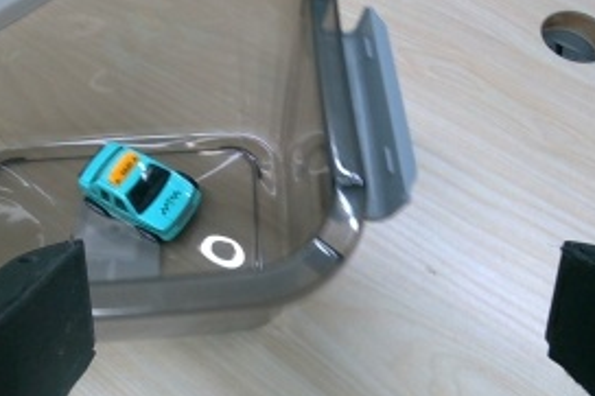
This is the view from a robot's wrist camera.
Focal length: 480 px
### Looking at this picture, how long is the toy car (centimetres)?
6.4 centimetres.

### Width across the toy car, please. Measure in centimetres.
3.6 centimetres.

